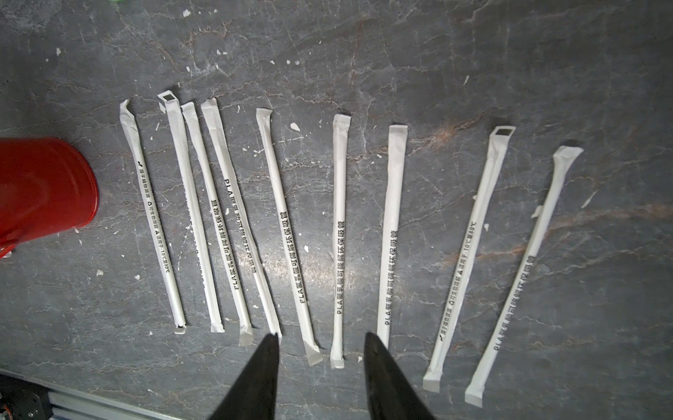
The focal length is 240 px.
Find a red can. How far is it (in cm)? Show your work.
Location: (47, 180)
Edges: (49, 138), (49, 234)
Apparent size = 234 - 138 = 96 px
True size: about 8.8 cm
Depth = focal length * true size / apparent size = 240 * 8.8 / 96 = 22.0 cm
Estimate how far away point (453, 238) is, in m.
0.204
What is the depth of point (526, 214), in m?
0.191
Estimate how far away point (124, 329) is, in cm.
29.5
